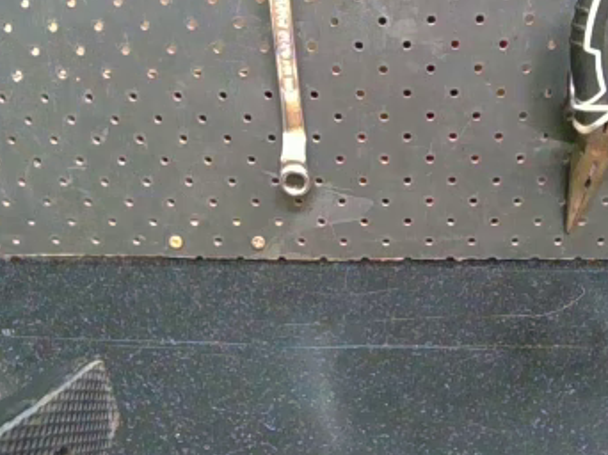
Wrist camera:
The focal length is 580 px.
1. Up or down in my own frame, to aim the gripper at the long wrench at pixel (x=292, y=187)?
down
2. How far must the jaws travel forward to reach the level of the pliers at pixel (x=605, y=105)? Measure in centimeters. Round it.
21 centimeters
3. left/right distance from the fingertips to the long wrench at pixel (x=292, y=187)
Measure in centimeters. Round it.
7 centimeters to the left
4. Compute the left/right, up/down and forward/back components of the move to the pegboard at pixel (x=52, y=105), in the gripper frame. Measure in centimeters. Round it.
21 centimeters to the left, 4 centimeters down, 24 centimeters forward
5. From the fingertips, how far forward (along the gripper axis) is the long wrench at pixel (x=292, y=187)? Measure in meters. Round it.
0.23 meters
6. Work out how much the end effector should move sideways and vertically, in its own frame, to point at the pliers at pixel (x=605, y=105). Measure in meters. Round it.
0.10 meters to the right, 0.02 meters down
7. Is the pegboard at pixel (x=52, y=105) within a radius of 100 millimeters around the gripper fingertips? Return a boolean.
false
